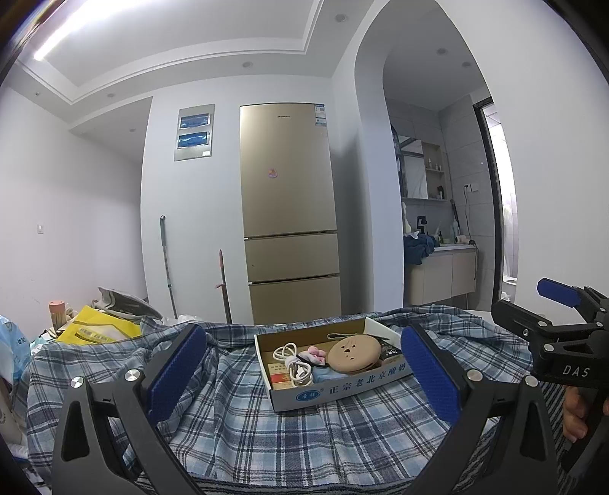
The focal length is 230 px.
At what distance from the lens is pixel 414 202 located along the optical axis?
6.214 feet

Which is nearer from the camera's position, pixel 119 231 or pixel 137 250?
pixel 119 231

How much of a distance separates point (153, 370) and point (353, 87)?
1.864 metres

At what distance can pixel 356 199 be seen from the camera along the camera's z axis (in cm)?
160.5

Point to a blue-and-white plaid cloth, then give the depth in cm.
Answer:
(289, 438), 20.6 cm

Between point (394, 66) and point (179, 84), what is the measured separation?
1903mm

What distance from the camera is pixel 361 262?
1622 mm

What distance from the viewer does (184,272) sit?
1.658 m

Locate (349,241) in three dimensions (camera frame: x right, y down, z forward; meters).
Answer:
(0.355, -0.120, 1.792)

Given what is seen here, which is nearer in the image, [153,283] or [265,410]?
[265,410]

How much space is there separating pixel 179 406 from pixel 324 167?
51.26 inches

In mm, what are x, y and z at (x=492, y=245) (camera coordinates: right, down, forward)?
(1658, -99, 1565)

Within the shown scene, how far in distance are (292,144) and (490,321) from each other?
1255mm

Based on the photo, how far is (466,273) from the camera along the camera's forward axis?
5.216 feet

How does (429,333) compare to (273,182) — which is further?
(273,182)

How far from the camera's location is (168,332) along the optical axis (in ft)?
1.331

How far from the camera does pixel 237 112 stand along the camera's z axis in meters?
1.623

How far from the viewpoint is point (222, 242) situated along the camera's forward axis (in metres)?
1.696
